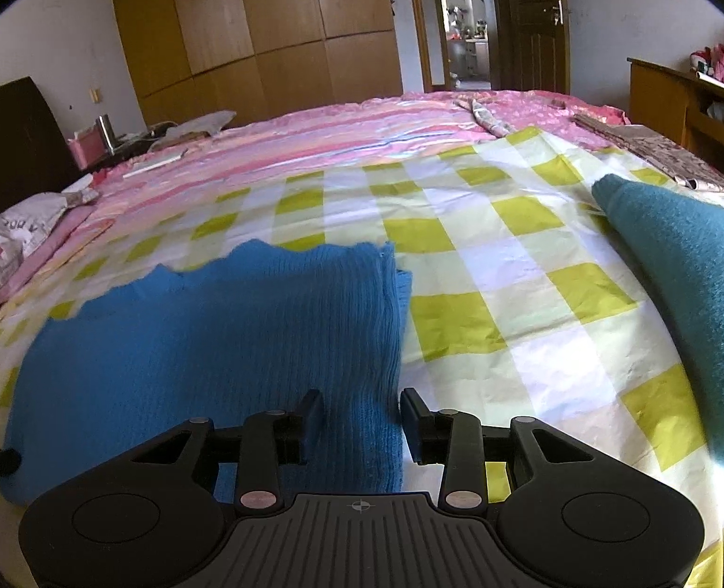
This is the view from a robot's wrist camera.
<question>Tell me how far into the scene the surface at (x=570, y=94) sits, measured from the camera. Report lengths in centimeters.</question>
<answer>175.7 centimeters.</answer>
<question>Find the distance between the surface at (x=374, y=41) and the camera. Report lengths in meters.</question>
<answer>1.730 meters.</answer>
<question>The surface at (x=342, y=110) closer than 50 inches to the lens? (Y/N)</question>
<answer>Y.</answer>
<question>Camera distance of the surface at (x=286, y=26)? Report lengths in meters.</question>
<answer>1.599 meters.</answer>
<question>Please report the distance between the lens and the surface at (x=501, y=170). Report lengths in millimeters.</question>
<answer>404 millimeters.</answer>
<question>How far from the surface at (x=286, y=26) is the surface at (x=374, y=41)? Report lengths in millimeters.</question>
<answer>539 millimeters.</answer>
